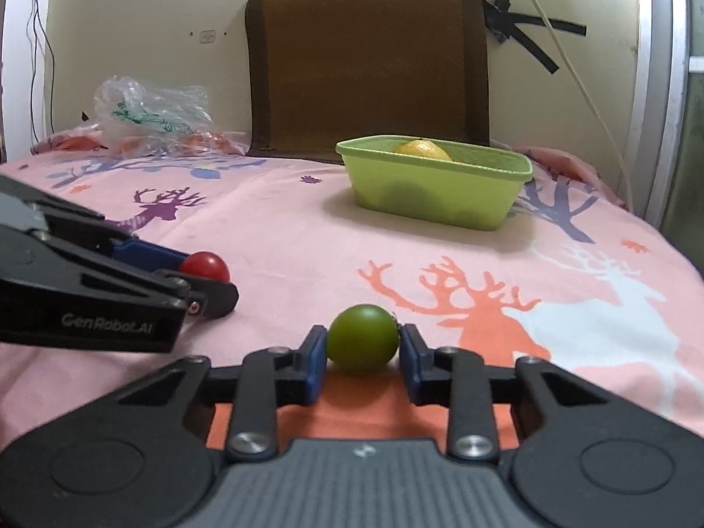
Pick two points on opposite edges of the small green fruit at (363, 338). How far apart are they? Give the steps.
Physical span ≈ 2.6 cm
Opposite edges: (363, 304), (363, 372)
Apparent span = 372 - 304 = 68 px
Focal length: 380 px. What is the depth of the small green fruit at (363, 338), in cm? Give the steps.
Depth = focal length × physical span / apparent span = 380 × 2.6 / 68 = 14.5 cm
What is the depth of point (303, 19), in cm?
53.0
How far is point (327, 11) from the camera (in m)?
0.517
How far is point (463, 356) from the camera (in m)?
0.096
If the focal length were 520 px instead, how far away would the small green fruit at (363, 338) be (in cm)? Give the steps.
Depth = focal length × physical span / apparent span = 520 × 2.6 / 68 = 19.9 cm
